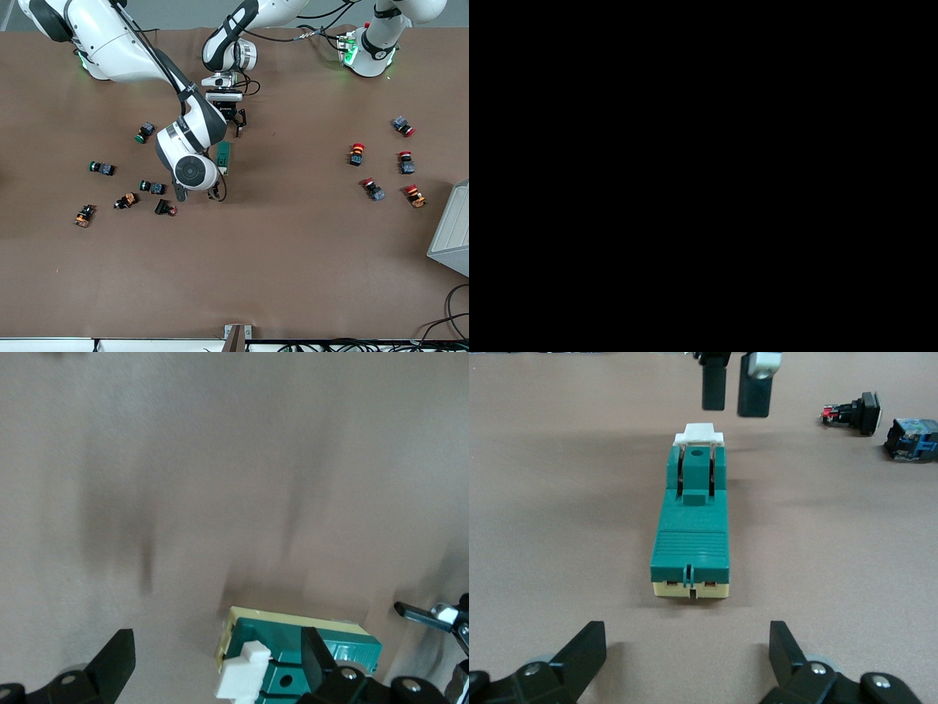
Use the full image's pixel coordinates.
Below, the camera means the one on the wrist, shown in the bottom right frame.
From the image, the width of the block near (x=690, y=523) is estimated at 4 cm.
